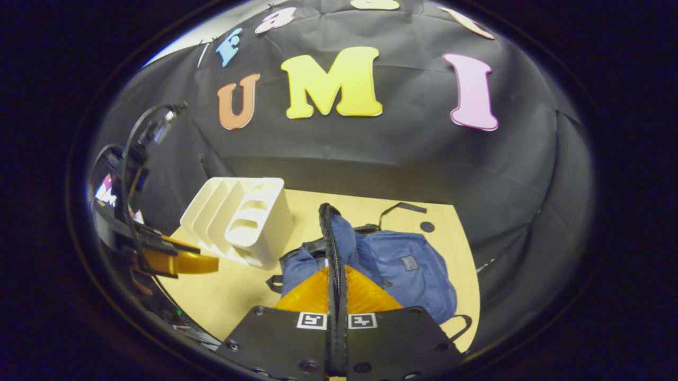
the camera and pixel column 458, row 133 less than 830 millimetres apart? yes
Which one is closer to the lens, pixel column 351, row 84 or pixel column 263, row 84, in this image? Pixel column 351, row 84.
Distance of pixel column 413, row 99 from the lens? 399 millimetres or so.
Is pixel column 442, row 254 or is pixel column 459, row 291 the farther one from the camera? Pixel column 442, row 254 is more distant.
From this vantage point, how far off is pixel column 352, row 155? About 604 millimetres.
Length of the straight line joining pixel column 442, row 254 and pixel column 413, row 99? Roughly 542 millimetres in a straight line.
